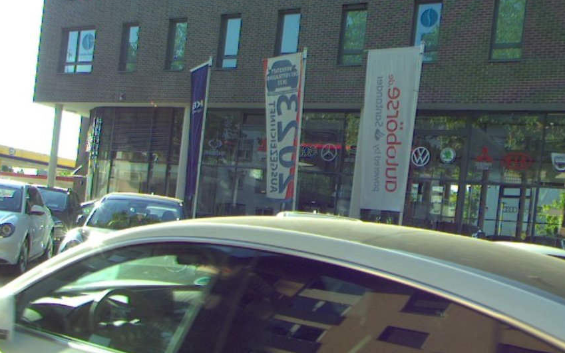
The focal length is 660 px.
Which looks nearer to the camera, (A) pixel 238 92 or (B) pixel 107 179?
(A) pixel 238 92

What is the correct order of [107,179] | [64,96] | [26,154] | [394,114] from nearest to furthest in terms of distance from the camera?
[394,114] < [64,96] < [107,179] < [26,154]

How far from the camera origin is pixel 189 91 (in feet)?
83.5

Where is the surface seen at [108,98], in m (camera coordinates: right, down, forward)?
(-7.28, -3.12, 27.61)

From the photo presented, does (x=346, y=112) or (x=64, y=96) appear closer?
(x=346, y=112)

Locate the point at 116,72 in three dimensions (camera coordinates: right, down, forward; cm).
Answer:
(-692, -409, 2753)

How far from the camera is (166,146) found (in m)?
26.7

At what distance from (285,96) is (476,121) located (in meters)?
8.60

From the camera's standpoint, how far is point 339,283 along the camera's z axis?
1.80m

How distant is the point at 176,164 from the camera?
26418mm

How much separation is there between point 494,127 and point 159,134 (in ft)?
42.6

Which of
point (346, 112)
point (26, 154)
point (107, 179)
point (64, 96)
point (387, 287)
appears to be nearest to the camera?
point (387, 287)

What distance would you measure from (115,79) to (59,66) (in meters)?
3.66

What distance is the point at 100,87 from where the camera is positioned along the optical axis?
91.5ft

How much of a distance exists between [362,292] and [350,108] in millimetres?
21242

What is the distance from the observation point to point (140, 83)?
2676 cm

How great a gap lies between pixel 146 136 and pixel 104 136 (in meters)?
2.45

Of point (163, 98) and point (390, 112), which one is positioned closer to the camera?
point (390, 112)

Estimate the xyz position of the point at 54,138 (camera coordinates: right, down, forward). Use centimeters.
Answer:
(-1017, -163, 2936)

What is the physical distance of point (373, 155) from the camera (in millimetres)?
17218

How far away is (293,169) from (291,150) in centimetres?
57

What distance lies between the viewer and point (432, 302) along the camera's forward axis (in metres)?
1.67

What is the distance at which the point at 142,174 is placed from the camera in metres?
28.5
